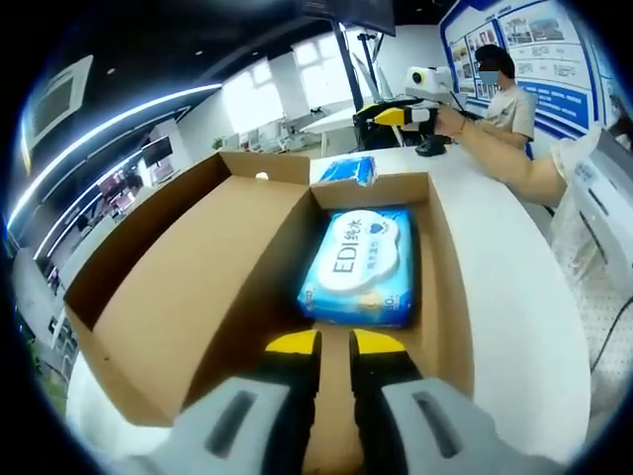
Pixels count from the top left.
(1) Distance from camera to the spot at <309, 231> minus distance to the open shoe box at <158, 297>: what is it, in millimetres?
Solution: 128 millimeters
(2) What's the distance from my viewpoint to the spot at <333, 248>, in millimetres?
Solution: 207 millimeters
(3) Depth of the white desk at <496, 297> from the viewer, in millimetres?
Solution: 164 millimeters
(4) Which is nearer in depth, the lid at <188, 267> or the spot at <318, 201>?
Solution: the lid at <188, 267>
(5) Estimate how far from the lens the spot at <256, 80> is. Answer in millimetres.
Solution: 3406 millimeters
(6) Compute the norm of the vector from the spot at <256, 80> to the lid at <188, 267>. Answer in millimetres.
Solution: 5113 millimeters
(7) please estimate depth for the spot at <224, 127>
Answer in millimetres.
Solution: 4141 millimeters
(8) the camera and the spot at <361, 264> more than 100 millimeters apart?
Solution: yes
